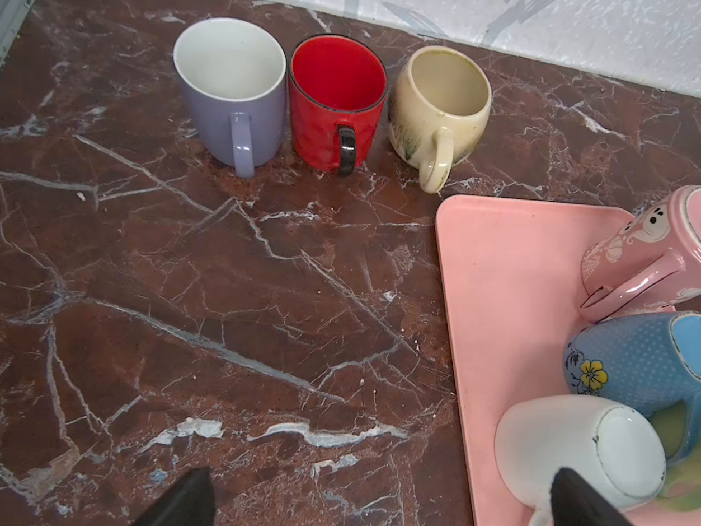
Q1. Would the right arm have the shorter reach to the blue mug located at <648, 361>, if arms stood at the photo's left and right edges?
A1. Yes

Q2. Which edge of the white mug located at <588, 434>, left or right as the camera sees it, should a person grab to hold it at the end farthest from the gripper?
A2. Right

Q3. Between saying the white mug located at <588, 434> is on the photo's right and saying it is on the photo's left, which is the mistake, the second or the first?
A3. The second

